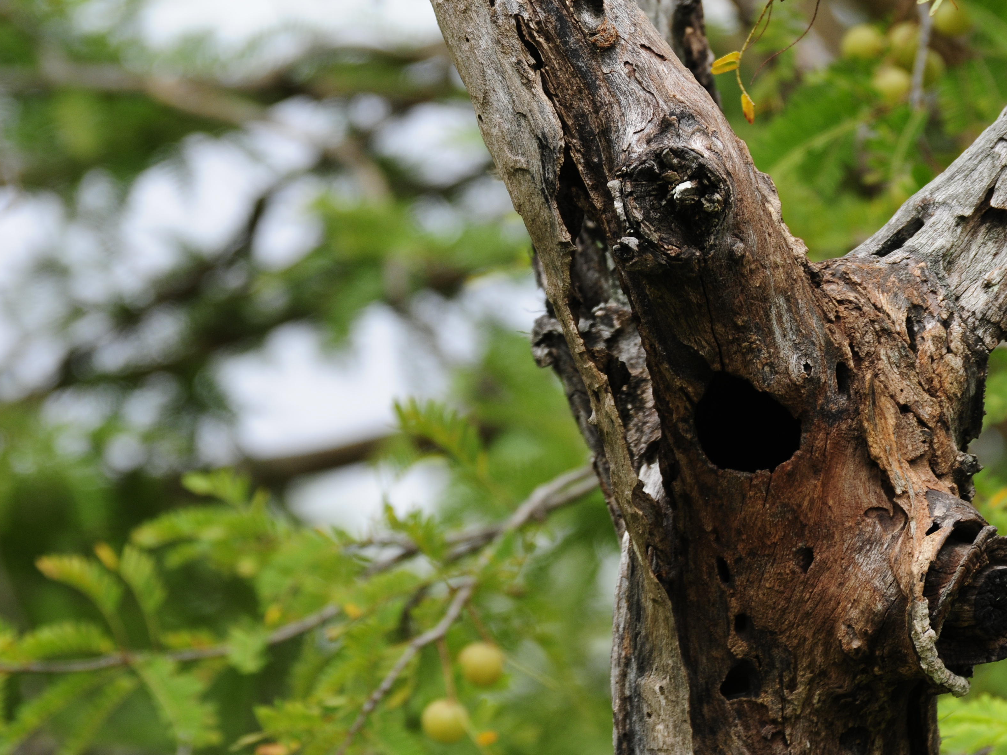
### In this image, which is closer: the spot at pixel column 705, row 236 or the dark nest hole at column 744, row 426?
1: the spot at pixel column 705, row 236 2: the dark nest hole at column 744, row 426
1

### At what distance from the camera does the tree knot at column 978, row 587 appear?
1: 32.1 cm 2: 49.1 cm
2

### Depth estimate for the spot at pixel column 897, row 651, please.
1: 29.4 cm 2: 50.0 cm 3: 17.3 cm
2

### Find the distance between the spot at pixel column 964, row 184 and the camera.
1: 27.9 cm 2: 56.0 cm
2

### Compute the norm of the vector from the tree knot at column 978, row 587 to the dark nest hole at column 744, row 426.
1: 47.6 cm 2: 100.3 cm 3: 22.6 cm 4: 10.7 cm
4

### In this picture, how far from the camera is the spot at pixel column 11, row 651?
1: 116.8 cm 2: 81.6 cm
2

